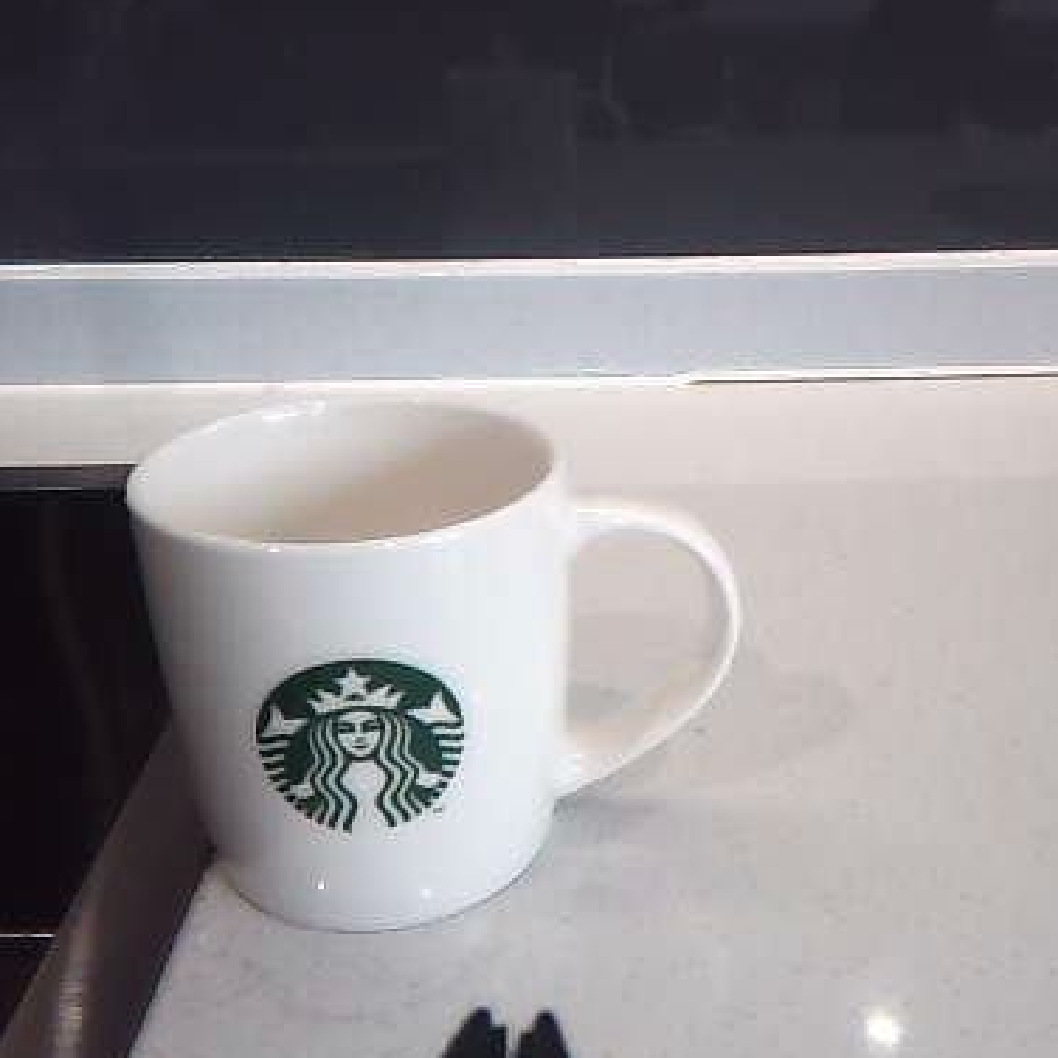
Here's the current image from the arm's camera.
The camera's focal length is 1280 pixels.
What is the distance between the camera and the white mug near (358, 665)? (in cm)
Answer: 23.8 centimetres.
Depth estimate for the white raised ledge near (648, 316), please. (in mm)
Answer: 581 millimetres, roughly.
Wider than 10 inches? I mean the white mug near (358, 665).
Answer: no
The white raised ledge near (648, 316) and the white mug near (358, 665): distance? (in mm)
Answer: It comes to 372 millimetres.
